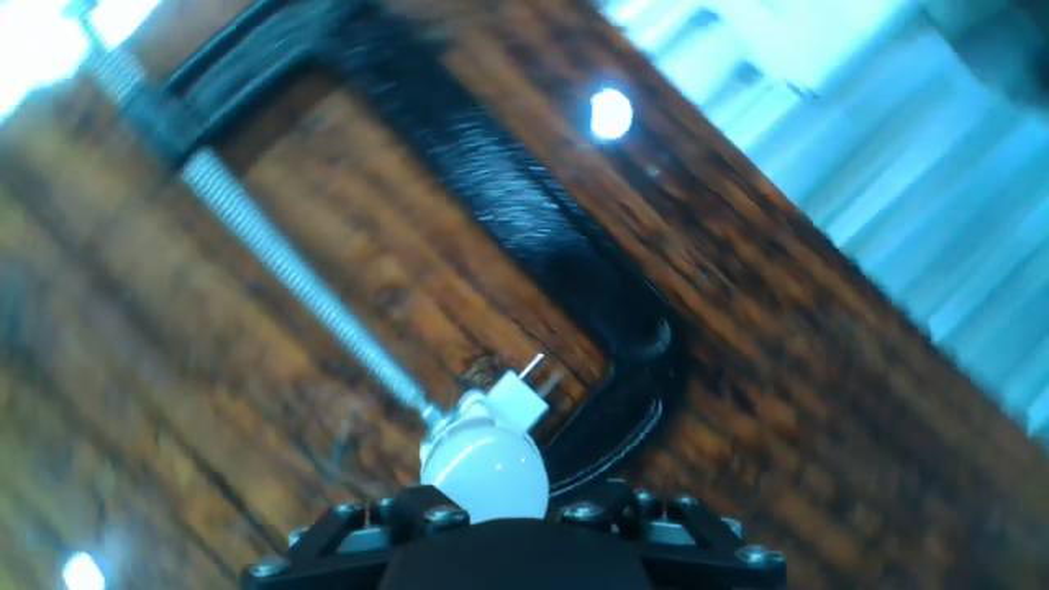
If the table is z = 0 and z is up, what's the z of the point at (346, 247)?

0.000 m

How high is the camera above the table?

0.382 m

